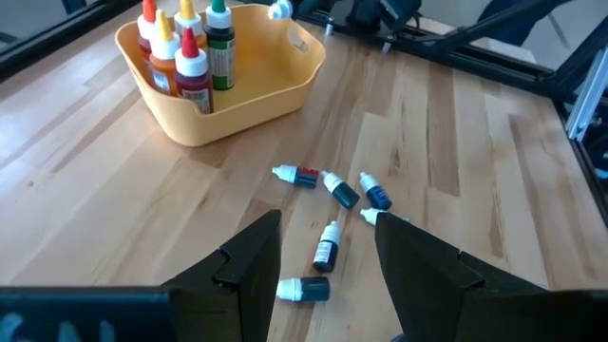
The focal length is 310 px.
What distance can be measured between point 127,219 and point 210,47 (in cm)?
21.0

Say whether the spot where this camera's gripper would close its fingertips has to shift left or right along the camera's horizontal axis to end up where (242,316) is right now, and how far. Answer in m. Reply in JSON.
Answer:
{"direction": "left", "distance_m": 0.023}

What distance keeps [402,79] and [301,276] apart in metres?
0.384

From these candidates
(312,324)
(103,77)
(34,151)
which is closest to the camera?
(312,324)

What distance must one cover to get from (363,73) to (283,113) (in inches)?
7.49

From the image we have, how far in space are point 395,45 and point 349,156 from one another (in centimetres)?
30.8

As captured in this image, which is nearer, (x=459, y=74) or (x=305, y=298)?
(x=305, y=298)

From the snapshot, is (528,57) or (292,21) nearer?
(292,21)

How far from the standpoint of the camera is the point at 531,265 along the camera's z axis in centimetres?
31.9

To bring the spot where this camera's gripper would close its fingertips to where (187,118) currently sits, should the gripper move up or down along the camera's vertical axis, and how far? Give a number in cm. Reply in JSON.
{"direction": "up", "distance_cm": 7.3}

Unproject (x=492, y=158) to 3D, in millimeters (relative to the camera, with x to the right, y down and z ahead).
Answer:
(257, -21, 421)

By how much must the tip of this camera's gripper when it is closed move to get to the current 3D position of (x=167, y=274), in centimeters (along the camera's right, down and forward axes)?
(-12.5, 6.5, 14.5)

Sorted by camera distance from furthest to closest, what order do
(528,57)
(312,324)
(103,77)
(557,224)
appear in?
(528,57), (103,77), (557,224), (312,324)

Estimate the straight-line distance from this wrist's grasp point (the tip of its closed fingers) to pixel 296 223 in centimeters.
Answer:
19.9

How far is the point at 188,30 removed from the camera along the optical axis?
0.271 m

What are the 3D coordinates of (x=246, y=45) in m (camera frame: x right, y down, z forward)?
(-0.083, -0.178, 0.426)

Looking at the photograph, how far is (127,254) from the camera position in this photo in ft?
0.851

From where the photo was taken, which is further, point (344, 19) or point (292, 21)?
point (344, 19)

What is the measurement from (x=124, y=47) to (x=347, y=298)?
0.337 m

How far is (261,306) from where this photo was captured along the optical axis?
7.6cm

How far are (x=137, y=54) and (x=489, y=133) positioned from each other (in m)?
0.480

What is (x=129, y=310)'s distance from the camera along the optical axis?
0.113 ft

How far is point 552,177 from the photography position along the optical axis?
418 millimetres

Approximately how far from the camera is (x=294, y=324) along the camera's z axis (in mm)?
246

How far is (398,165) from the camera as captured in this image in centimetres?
38.0

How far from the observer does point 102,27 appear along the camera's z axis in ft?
1.527

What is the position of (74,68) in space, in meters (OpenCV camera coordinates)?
(-0.301, -0.136, 0.395)
